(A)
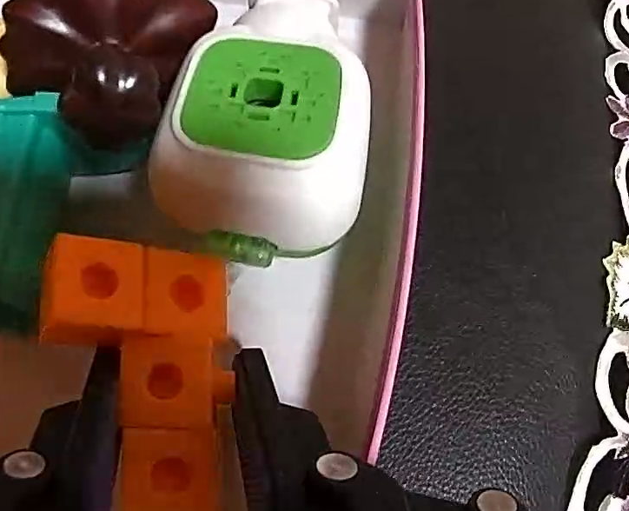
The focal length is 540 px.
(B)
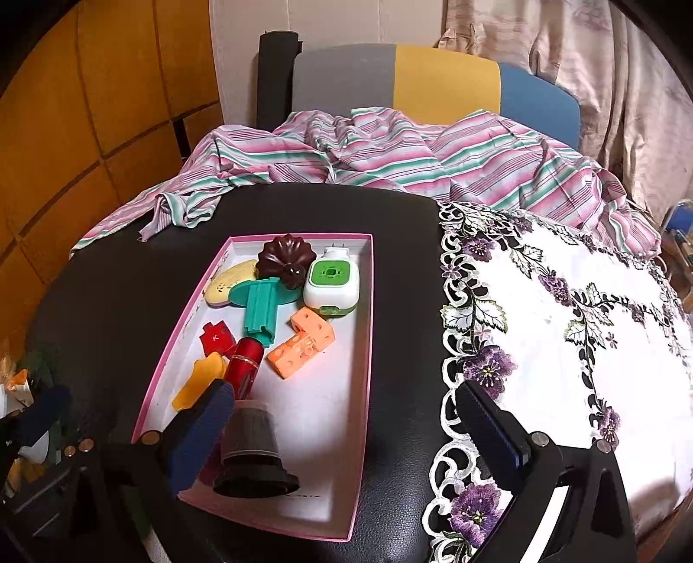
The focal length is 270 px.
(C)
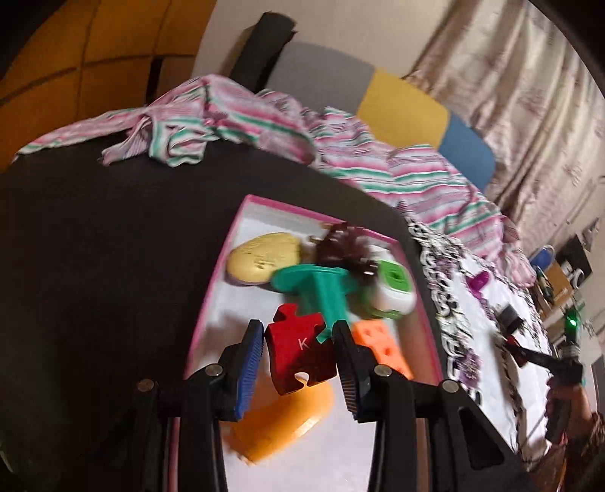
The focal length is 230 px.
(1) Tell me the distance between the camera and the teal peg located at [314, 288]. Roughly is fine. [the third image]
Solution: about 0.17 m
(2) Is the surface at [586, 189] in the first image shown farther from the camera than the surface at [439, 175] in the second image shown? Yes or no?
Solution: no
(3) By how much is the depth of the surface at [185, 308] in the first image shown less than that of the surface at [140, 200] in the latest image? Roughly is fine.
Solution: 0.11 m
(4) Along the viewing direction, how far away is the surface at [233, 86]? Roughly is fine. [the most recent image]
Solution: about 0.44 m
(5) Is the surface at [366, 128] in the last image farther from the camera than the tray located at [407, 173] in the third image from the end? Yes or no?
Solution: yes
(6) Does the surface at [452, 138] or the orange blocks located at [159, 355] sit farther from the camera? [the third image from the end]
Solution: the surface at [452, 138]
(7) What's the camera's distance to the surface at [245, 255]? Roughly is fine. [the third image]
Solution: about 0.18 m
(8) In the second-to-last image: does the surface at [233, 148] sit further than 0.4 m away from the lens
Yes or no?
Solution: yes
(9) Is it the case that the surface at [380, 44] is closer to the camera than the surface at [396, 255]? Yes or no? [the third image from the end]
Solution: no
